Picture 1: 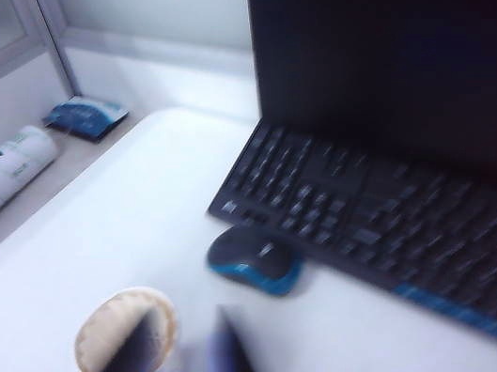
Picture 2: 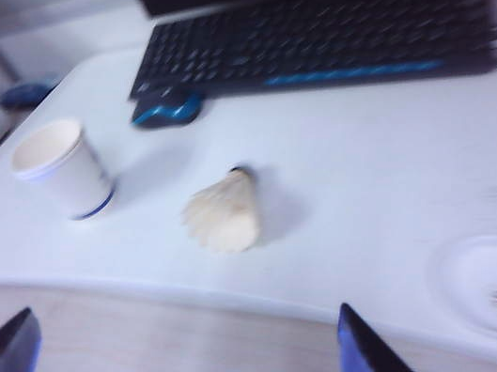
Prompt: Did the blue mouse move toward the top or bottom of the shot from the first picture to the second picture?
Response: Top.

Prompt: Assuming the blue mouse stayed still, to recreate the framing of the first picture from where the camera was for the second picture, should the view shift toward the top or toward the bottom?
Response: Toward the top.

